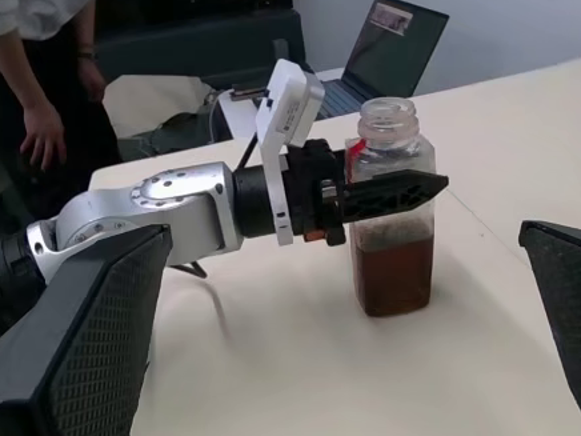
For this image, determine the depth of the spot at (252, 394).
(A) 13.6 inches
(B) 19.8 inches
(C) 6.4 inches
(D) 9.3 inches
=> (A)
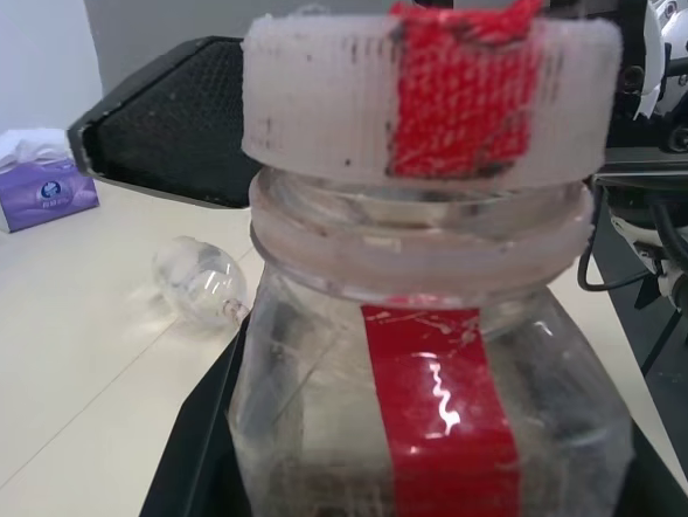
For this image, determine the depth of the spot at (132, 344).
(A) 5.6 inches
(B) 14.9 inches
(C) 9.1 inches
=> (B)
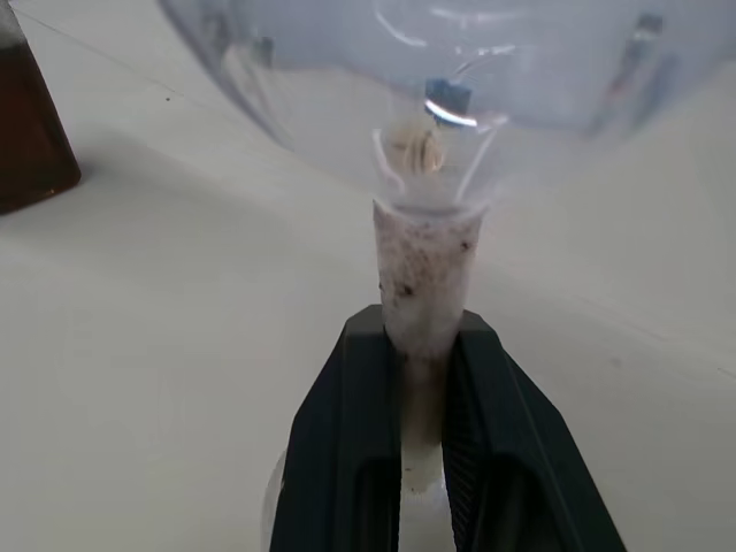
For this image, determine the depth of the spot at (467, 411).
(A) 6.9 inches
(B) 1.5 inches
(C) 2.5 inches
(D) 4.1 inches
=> (C)
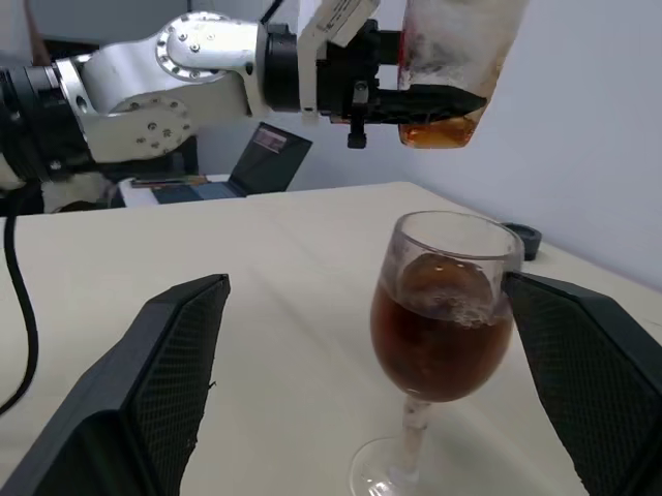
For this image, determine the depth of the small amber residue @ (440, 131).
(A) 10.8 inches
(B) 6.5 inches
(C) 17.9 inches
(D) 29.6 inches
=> (A)
